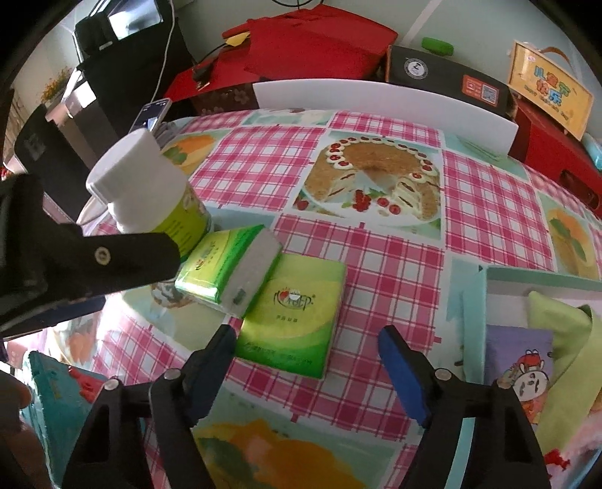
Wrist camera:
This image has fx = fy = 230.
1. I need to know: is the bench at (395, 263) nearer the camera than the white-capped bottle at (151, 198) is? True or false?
False
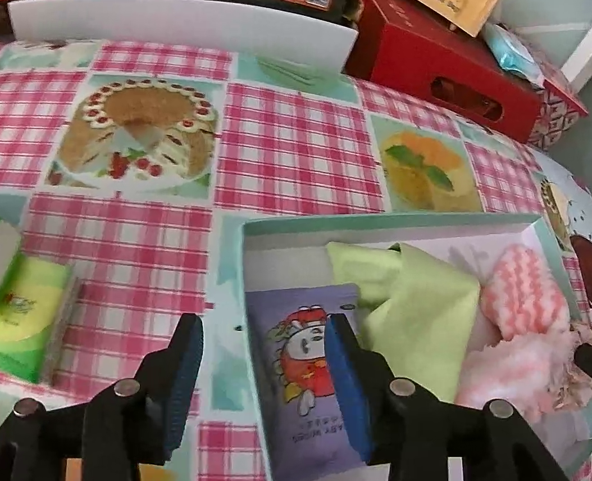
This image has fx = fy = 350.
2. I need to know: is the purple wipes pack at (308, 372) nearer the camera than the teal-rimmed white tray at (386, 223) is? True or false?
True
